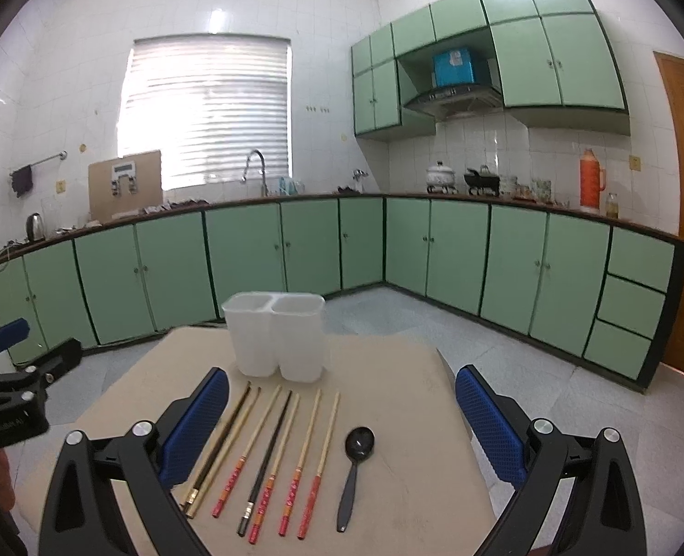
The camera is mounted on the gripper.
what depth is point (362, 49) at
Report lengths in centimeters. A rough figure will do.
Approx. 208 centimeters.

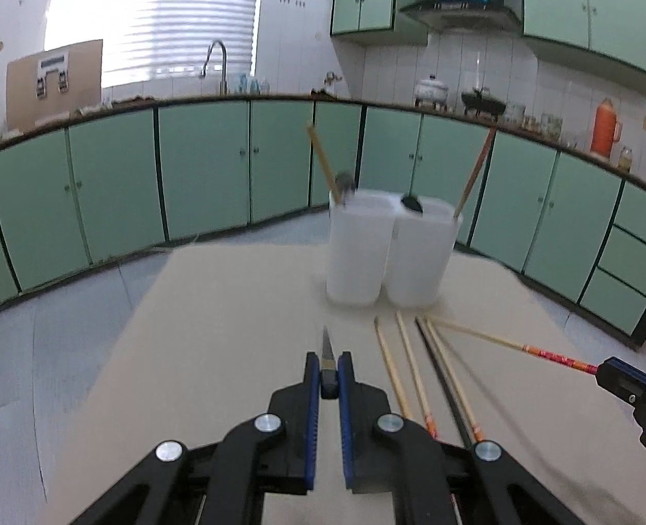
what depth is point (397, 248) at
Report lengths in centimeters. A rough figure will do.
Approx. 35 centimeters.

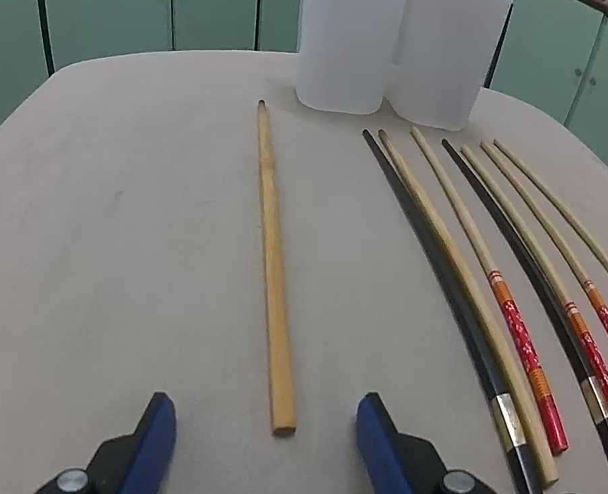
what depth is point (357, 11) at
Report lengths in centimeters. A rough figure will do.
Approx. 24 centimeters.

